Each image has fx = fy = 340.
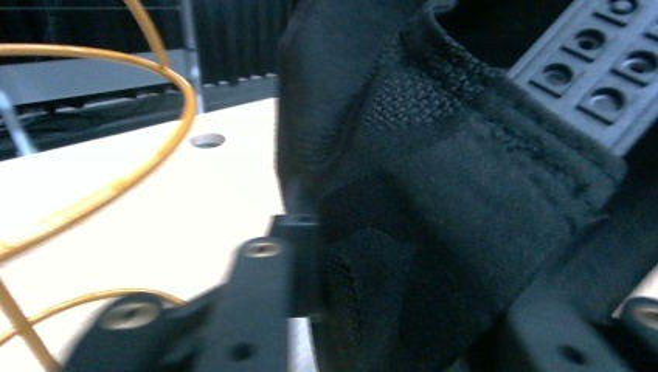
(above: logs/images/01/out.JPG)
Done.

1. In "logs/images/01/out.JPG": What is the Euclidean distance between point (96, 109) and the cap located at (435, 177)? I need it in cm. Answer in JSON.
{"result_cm": 228.6}
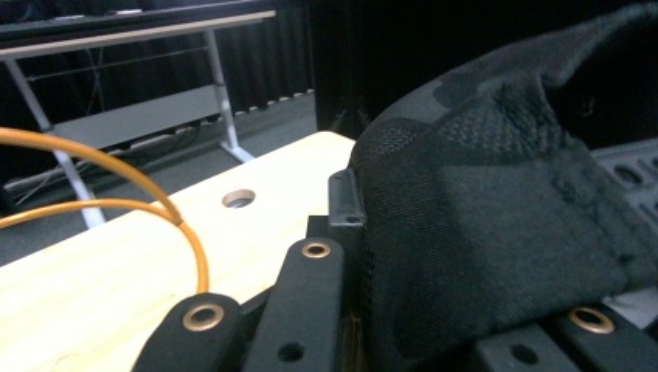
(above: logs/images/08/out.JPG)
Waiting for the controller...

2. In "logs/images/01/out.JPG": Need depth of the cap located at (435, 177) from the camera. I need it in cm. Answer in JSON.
{"result_cm": 7.0}
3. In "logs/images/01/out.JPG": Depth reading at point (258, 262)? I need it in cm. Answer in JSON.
{"result_cm": 7.3}
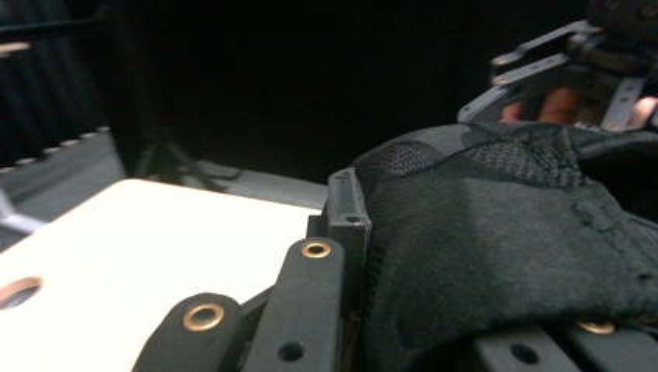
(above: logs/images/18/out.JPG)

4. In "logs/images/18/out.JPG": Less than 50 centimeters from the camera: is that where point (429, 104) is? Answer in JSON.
{"result": false}
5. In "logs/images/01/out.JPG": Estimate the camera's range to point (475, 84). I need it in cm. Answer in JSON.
{"result_cm": 7.0}
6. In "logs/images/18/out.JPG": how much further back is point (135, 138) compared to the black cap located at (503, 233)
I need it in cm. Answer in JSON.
{"result_cm": 134.4}
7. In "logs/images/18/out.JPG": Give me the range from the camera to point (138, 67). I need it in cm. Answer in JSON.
{"result_cm": 119.0}
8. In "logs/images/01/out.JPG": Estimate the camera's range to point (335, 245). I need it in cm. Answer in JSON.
{"result_cm": 8.6}
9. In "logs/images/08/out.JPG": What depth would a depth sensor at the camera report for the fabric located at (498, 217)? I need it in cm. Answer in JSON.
{"result_cm": 6.4}
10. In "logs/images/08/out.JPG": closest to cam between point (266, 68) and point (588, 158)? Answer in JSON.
{"result": "point (588, 158)"}
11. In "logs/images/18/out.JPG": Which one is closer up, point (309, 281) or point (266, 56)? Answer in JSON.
{"result": "point (309, 281)"}
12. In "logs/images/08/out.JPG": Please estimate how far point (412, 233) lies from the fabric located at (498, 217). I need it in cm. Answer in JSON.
{"result_cm": 1.8}
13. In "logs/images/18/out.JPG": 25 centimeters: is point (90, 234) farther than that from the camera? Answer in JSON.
{"result": true}
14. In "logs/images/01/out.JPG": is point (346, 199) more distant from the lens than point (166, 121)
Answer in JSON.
{"result": false}
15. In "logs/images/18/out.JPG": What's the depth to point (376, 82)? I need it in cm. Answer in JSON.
{"result_cm": 104.4}
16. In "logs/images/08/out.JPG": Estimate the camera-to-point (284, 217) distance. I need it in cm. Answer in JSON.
{"result_cm": 45.4}
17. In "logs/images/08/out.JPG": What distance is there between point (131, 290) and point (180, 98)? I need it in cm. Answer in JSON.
{"result_cm": 148.1}
